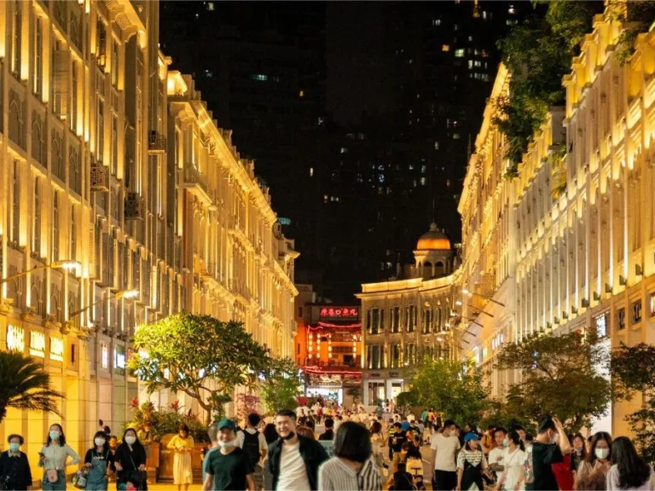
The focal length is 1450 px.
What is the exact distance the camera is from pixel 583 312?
4971 centimetres

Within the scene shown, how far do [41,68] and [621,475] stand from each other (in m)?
34.1

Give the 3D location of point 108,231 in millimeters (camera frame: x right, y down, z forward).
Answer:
(-8168, -526, 54440)

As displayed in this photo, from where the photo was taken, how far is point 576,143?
173 feet

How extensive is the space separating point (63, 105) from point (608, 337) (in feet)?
62.0

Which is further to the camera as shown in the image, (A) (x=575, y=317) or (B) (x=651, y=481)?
(A) (x=575, y=317)

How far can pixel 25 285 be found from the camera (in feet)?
136

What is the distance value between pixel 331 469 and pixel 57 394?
2108cm

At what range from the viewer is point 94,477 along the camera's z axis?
2506cm

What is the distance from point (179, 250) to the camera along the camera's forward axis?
74.5 meters

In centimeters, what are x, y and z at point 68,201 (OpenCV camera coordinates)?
(-847, -144, 4776)

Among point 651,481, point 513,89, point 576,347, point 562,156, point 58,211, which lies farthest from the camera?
point 513,89

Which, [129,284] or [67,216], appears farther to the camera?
[129,284]

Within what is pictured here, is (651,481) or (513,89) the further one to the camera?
(513,89)

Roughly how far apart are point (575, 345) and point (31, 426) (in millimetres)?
16501

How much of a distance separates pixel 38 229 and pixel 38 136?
279 cm

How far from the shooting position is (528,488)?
17.5m

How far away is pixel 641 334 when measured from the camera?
39.2 metres

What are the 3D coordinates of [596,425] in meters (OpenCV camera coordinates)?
(9.31, 6.24, 49.94)

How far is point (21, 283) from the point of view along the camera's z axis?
135ft

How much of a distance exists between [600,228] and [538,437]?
1171 inches

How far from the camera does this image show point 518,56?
66.1 metres

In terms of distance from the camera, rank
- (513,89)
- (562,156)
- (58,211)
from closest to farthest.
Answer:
1. (58,211)
2. (562,156)
3. (513,89)
